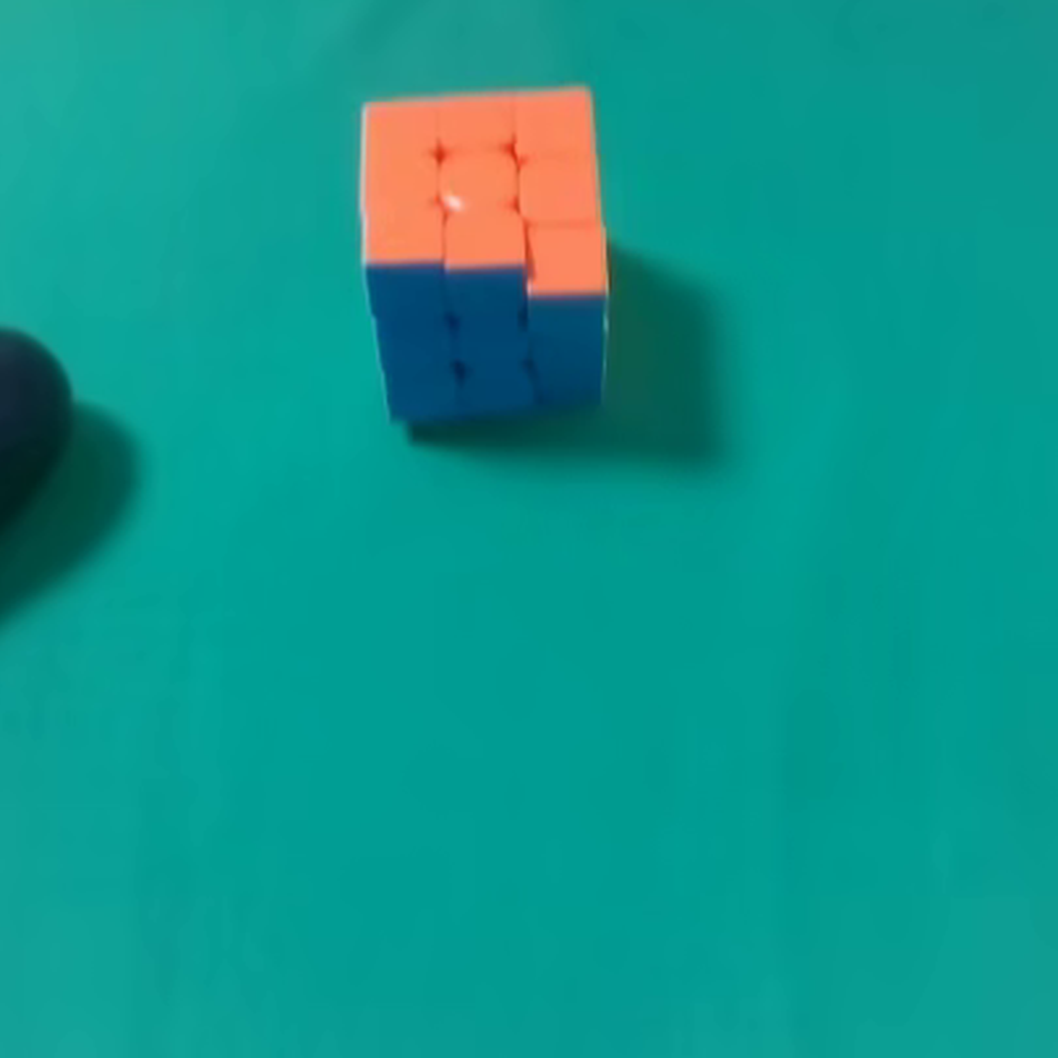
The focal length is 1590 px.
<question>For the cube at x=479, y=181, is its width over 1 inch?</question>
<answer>Yes.</answer>
